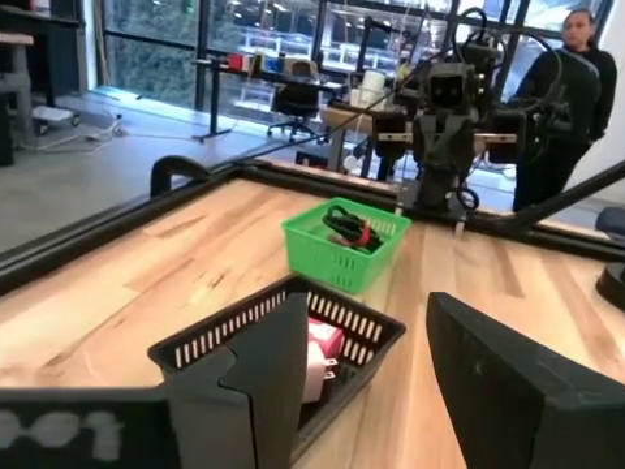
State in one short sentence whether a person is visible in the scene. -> Yes, a person is standing in the background.
Say the depth of the spot at (383, 136). I need it in millimeters. Roughly is fine. Spell it out. -> Five hundred seventy-three millimetres.
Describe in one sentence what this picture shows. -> A gripper is over a wooden tabletop holding a black basket and a green basket with items inside, with another robot arm, a person in dark clothes and large windows in the background.
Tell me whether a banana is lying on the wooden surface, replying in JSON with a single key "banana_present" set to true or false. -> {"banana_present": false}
Give me the depth of the spot at (86, 141). I need it in millimeters. Roughly is fine. Spell it out. -> Four thousand forty-two millimetres.
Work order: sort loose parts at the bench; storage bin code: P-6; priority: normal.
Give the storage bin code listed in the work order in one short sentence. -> The storage bin code is P-6.
